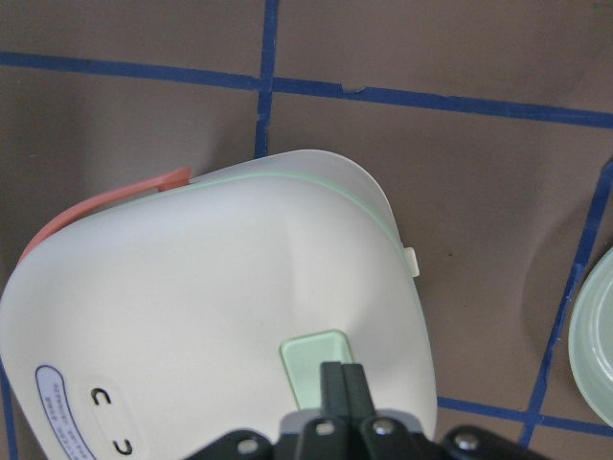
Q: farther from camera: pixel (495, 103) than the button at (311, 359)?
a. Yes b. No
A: a
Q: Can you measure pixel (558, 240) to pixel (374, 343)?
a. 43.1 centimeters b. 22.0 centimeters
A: b
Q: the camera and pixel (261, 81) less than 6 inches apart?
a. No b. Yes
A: a
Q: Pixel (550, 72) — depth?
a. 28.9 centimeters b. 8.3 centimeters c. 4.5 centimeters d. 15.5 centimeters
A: a
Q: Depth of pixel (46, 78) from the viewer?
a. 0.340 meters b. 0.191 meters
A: a
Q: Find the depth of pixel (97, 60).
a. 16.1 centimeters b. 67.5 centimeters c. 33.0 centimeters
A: c
